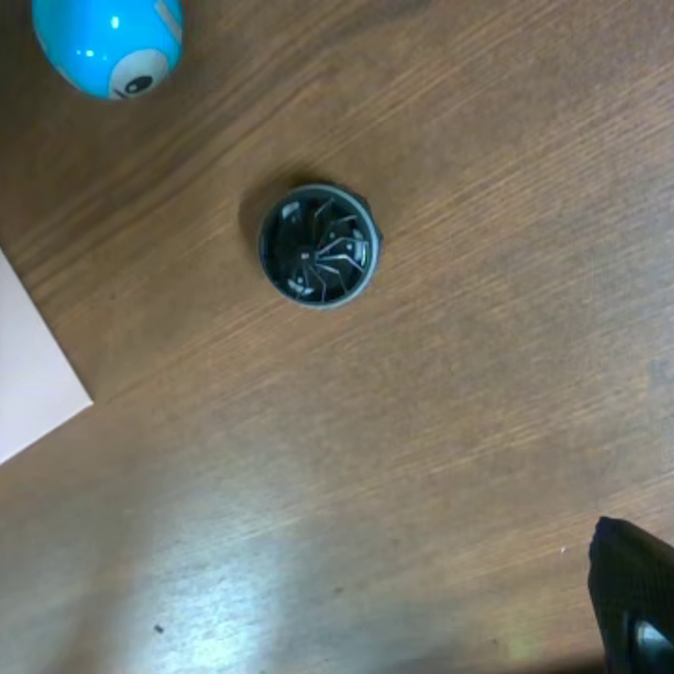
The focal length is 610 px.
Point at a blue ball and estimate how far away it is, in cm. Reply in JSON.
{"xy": [107, 38], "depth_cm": 23.0}
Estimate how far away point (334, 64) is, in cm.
25.5
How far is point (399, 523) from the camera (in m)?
0.310
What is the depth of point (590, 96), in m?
0.227
